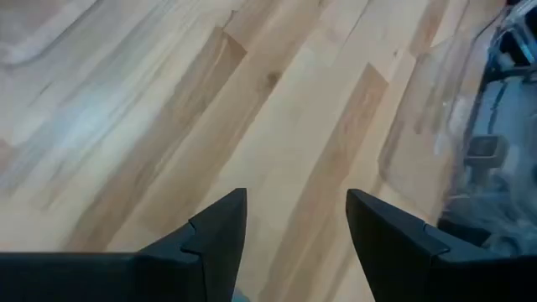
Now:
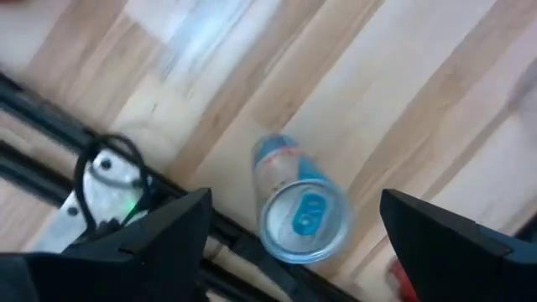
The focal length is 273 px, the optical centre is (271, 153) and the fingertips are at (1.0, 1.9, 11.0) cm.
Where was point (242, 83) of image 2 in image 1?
[127, 187]
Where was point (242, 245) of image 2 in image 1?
out of view
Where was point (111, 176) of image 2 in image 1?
out of view
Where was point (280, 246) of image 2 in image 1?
out of view
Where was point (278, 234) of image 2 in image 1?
out of view
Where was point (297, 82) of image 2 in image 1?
[191, 182]
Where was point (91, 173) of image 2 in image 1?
out of view
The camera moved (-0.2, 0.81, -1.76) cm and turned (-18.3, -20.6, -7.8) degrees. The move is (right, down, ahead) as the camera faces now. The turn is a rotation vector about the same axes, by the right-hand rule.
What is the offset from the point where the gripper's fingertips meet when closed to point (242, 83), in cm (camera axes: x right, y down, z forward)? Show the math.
In image 1: (127, 187)
Lens distortion: small
Without the rotation = (127, 187) rotated by (18.3, 20.6, 7.8) degrees = (238, 87)
Shift in x = 238 - 242 = -4 px, too small to triangulate
Estimated depth: about 25.8 cm
Right of the camera = (x - centre x) * depth / focal length = (242 - 271) * 25.8 / 273 = -2.7 cm
Down from the camera = (y - centre y) * depth / focal length = (83 - 153) * 25.8 / 273 = -6.6 cm
Offset = (right, down, depth) - fingertips = (-2.7, -6.6, 25.8) - (1.0, 1.9, 11.0) = (-3.7, -8.5, 14.8) cm
Is that point where the fingertips would close? no
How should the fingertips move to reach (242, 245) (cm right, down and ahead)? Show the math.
In image 1: out of view, so can't triangulate
Estimated depth: about 28.0 cm
Right of the camera = (x - centre x) * depth / focal length = (242 - 271) * 28.0 / 273 = -3.0 cm
Down from the camera = (y - centre y) * depth / focal length = (245 - 153) * 28.0 / 273 = 9.4 cm
Offset = (right, down, depth) - fingertips = (-3.0, 9.4, 28.0) - (1.0, 1.9, 11.0) = (-4.0, 7.5, 17.0) cm
Is that point where the fingertips would close? no
